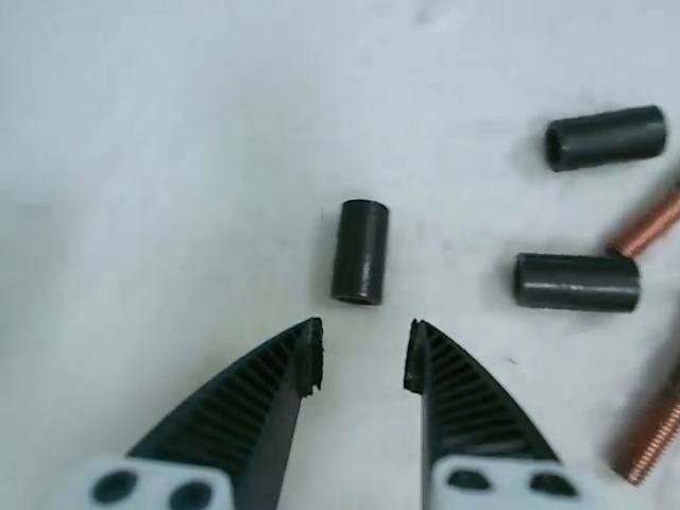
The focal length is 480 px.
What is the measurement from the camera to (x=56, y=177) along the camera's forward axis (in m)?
0.197

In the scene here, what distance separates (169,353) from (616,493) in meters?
0.151

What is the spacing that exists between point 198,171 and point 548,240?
13.2cm

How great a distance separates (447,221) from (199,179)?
0.318 ft

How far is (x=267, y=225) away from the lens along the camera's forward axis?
0.179 meters

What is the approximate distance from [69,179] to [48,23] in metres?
0.083

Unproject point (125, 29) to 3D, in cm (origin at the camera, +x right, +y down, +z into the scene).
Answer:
(-9.9, -10.0, 21.2)

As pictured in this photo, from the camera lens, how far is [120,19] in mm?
214

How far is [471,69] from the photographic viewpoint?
182 millimetres

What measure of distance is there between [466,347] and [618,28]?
5.16 inches

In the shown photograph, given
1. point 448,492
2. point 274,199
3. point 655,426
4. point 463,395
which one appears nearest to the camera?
point 448,492

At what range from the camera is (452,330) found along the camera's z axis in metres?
0.160

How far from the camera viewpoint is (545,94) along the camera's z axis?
176mm

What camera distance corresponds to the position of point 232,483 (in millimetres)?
76

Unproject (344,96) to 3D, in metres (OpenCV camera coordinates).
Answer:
(-0.002, -0.062, 0.188)

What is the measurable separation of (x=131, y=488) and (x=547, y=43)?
19.0 cm

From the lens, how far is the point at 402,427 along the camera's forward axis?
0.155m

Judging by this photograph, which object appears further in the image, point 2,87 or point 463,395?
point 2,87

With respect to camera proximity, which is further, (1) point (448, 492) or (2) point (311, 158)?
(2) point (311, 158)

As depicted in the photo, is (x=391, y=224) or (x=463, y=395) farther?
(x=391, y=224)

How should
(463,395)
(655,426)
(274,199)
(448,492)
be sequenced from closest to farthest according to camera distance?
1. (448,492)
2. (463,395)
3. (655,426)
4. (274,199)

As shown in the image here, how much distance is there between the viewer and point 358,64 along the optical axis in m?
0.190

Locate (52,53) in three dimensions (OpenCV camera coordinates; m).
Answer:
(-0.133, -0.090, 0.215)
